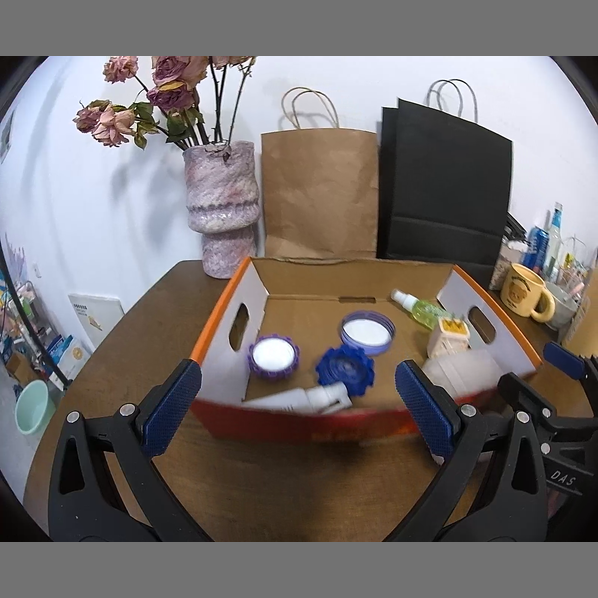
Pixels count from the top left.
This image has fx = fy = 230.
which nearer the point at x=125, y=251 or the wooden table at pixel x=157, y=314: wooden table at pixel x=157, y=314
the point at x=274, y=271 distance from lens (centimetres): 32.6
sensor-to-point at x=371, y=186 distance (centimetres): 34.5
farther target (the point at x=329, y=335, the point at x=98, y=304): point at x=98, y=304
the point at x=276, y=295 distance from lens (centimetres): 34.6
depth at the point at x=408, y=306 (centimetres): 30.1
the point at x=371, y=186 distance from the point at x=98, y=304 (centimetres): 94.2
